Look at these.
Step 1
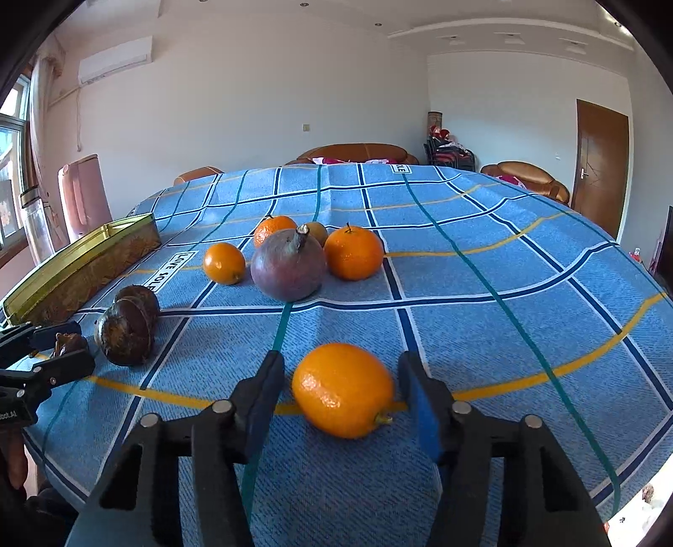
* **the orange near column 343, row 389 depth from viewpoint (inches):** 3
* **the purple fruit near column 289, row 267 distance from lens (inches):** 6
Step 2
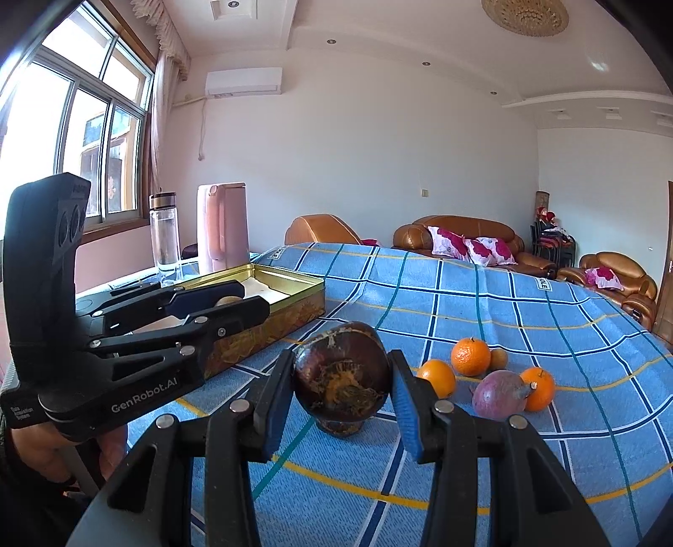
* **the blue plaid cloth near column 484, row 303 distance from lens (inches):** 16
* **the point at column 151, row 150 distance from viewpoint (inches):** 63
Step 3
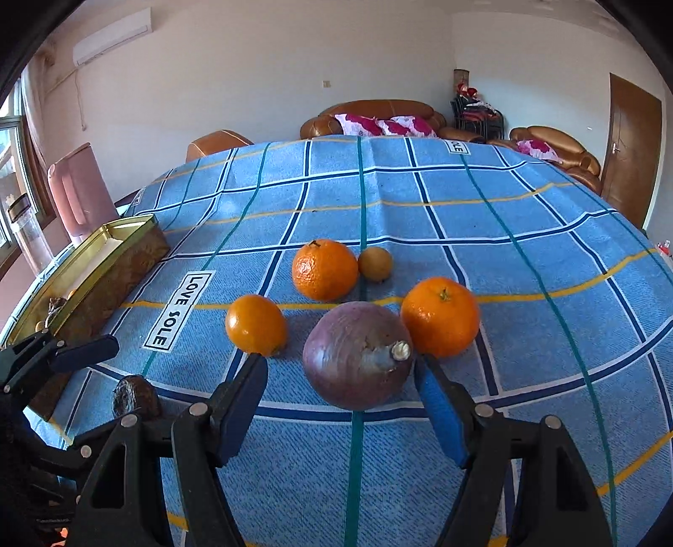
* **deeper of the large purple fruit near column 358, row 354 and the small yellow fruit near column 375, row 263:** small yellow fruit
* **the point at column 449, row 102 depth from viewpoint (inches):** 119
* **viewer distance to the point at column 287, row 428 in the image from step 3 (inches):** 5
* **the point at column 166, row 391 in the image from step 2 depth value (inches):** 3
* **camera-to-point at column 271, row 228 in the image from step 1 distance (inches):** 9
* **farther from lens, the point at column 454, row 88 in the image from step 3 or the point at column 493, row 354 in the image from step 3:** point at column 454, row 88 in the image from step 3
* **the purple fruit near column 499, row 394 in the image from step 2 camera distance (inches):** 7
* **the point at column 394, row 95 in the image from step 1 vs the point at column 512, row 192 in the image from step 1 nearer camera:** point at column 512, row 192 in the image from step 1
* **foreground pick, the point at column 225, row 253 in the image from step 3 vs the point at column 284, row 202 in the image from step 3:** point at column 225, row 253 in the image from step 3
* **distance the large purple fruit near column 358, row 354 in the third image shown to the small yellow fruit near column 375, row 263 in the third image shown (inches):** 4
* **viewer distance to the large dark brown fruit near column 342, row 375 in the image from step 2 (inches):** 4
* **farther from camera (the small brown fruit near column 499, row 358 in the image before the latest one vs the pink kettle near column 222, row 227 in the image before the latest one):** pink kettle
